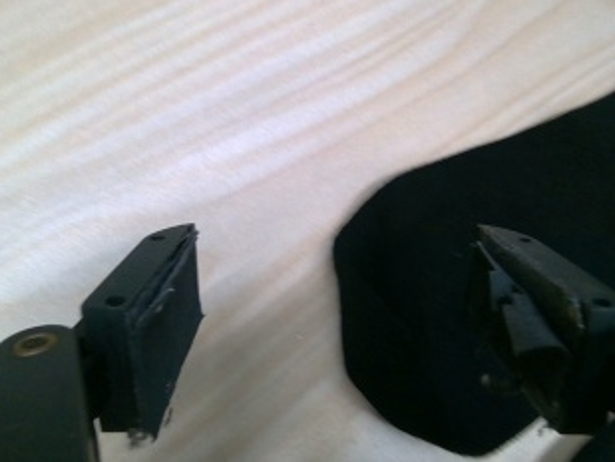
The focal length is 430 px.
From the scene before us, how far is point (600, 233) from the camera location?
0.15 metres

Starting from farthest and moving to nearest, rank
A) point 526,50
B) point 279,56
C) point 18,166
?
point 526,50, point 279,56, point 18,166

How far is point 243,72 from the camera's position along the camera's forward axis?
5.63 inches

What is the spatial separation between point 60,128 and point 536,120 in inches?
6.40

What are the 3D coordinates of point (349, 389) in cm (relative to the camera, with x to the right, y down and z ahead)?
(1.2, 4.5, 12.2)

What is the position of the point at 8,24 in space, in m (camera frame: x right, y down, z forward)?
(-0.092, -0.064, 0.131)

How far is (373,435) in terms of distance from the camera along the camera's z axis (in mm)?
120

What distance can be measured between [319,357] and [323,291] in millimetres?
19

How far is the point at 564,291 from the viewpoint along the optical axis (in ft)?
0.23

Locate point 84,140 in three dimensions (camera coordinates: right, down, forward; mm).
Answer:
(-66, -27, 126)

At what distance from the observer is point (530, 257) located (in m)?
0.08

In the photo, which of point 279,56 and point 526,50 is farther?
point 526,50

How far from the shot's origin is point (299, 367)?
121 mm

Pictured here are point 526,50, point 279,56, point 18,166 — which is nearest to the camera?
point 18,166

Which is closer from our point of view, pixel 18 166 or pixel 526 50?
pixel 18 166

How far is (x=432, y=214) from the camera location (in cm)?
14.2

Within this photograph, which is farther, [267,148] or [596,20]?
[596,20]

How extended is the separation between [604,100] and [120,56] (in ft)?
0.59

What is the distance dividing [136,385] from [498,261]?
2.86 inches

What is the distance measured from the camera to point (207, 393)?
0.11m

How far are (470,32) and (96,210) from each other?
0.15 m

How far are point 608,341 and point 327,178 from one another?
89 mm

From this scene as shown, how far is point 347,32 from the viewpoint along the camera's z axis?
0.16 meters
